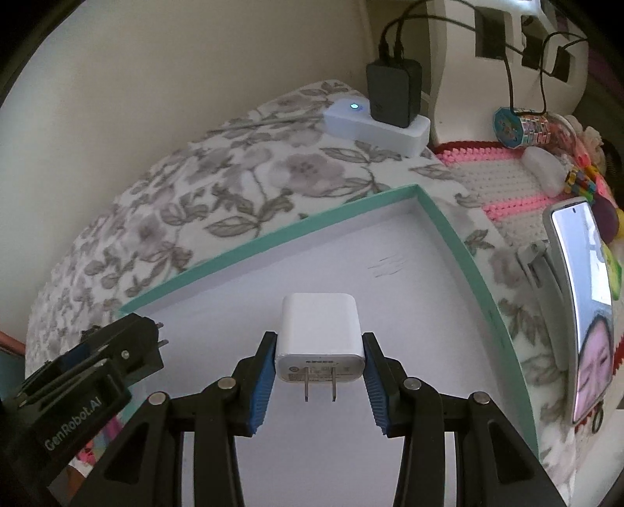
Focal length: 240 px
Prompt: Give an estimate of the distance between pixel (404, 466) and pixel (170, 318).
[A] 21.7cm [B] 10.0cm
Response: [A] 21.7cm

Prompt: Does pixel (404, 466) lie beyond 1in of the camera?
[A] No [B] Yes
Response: [B] Yes

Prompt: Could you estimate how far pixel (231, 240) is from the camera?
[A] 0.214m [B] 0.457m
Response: [A] 0.214m

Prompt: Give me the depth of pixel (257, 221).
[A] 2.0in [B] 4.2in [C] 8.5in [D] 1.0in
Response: [C] 8.5in

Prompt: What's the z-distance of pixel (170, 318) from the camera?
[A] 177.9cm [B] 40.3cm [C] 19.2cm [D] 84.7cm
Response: [C] 19.2cm

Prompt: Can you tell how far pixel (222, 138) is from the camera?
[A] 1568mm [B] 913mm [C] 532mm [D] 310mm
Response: [D] 310mm

